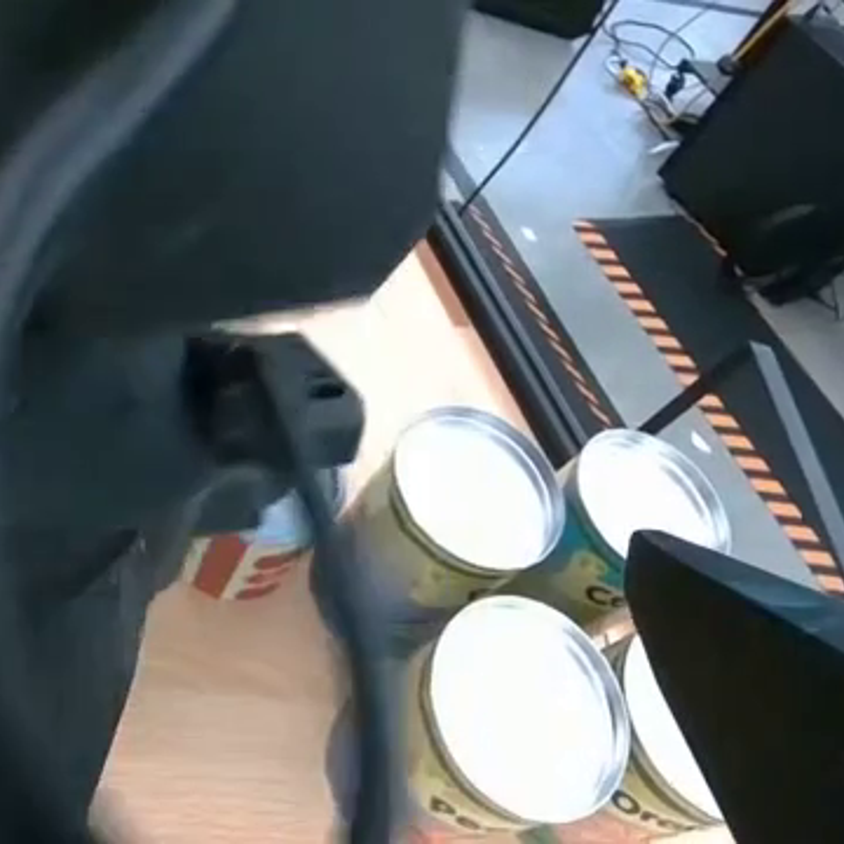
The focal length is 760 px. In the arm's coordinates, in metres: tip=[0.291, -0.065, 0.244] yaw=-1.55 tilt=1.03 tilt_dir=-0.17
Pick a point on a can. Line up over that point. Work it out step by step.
Can: at (638, 488)
Going straight down, the gripper lands at: (179, 820)
Offset right in the picture ~ 0.155 m
Offset up in the picture ~ 0.112 m
Picture right, in the arm's axes = (cos(yaw), sin(yaw)) = (cos(-1.55), sin(-1.55)) = (0.021, -1.000)
Picture up, in the arm's axes = (-sin(yaw), cos(yaw)) = (1.000, 0.021)
Move = offset right * picture right + offset up * picture up = 0.155 * (0.021, -1.000) + 0.112 * (1.000, 0.021) = (0.115, -0.153) m
Goal = tip + move = (0.291, -0.065) + (0.115, -0.153) = (0.406, -0.218) m
Length of the move = sqrt(0.115**2 + (-0.153)**2) = 0.191 m
Lined up before moving (within 0.02 m)? 0.191 >= 0.02, so no
